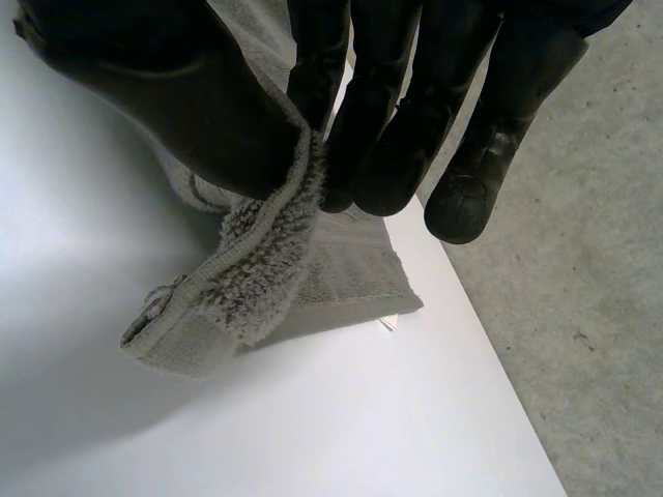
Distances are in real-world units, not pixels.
- How much distance lies between the spot at 461,375 and the spot at 555,230, point to point?
- Somewhere around 0.224 m.
- From the camera, how far is the spot at 642,138?
- 0.464 m from the camera.
- Distance between the spot at 466,276 and the spot at 540,281 please
- Straight line: 0.096 m.
- From where this photo was taken, how far away is the spot at 621,211?
- Around 0.480 m.
- What's the distance from my viewpoint to the spot at 617,268?
- 0.485 m or so.
- How far does the spot at 555,230 lie from the point of view of this shot?
- About 0.521 m from the camera.
- 0.3 m: is the spot at 466,276 farther than that from the camera?
- yes
- Compute the norm of the vector from the spot at 617,268 to the spot at 642,138.
- About 0.153 m, straight-line.
